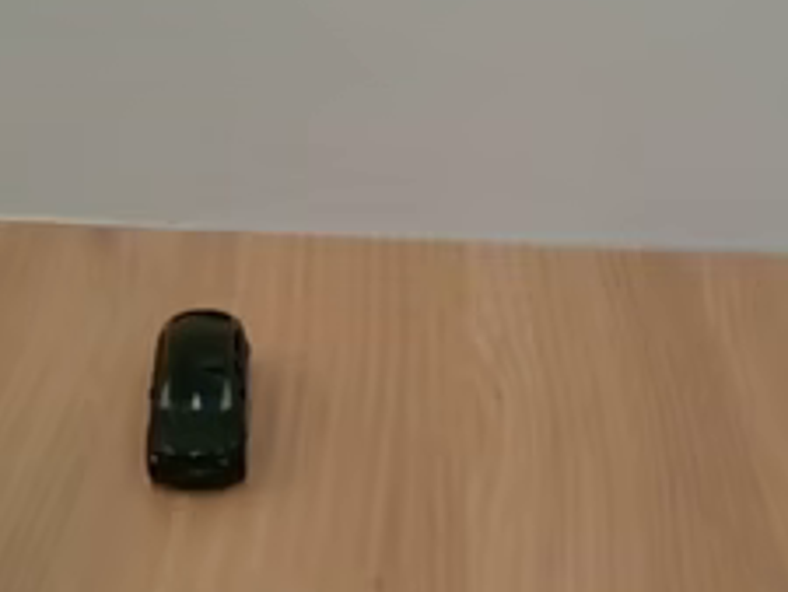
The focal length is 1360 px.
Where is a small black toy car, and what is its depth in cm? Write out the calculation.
Pixel: (197, 394)
Edges: (152, 399), (246, 399)
Apparent size = 246 - 152 = 94 px
Physical size: about 2.6 cm
Depth = focal length * physical size / apparent size = 1360 * 2.6 / 94 = 37.6 cm
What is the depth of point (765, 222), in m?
0.499
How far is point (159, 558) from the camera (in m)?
0.347
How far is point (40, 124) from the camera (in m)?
0.481
